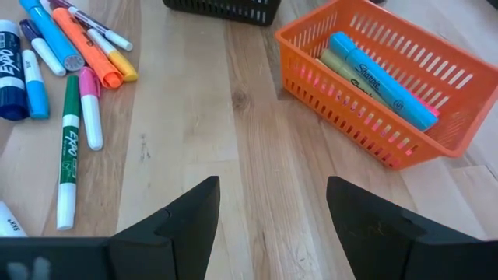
**Robot hand: nearer to the green marker or to the orange bin at pixel (452, 80)? Tell me briefly.**
Nearer: the green marker

**Need depth of the black bin at pixel (253, 12) from the camera. Tell me briefly.**
It's 28.0 cm away.

**Gripper needs to face the black bin at pixel (253, 12). What's the shift across and up/down? Tell me briefly.**
You'd go 0.8 cm left and 9.2 cm up.

